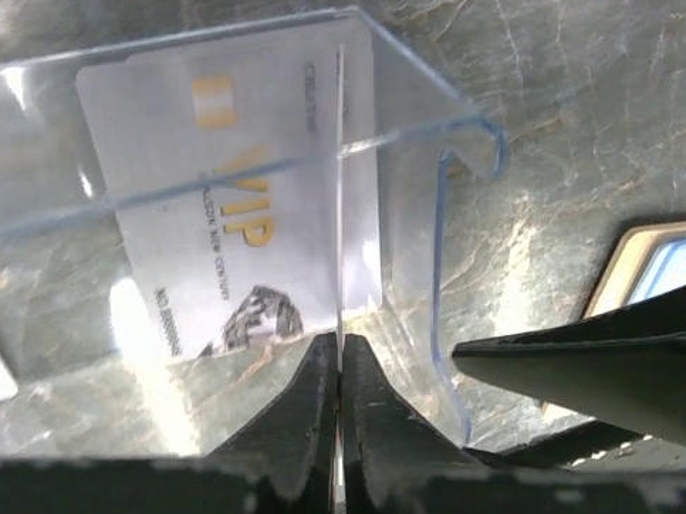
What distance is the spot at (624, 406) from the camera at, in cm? Around 16.5 cm.
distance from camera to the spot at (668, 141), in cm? Maybe 19.8 cm.
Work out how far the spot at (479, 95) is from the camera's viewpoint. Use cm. That's 16.6 cm.
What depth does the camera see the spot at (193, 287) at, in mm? Roughly 174 mm from the viewpoint.
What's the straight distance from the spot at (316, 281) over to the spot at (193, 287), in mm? That's roughly 35 mm.
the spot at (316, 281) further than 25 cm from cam no
